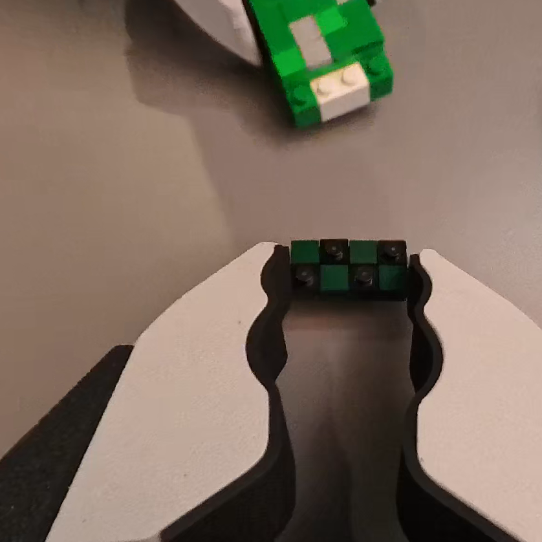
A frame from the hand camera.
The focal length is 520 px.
**Need to know if the spot at x=180, y=306 is further from the camera than the spot at x=415, y=427. (yes/no)**
Yes

**Need depth of the spot at x=464, y=499 from the camera.**
63 millimeters

**Looking at this photo, what's the depth of the spot at x=249, y=32?**
161 millimeters

**How far from the camera would you say the spot at x=491, y=361 is?**
84 millimeters

**From where this photo was taken, how far away is the spot at x=49, y=364?**
158 millimeters

**Give me the range from the camera to the spot at x=92, y=249.**
169 millimeters

**If you measured straight from the spot at x=249, y=32 to the spot at x=49, y=364 with a ruler, what would you get?**
113 millimeters

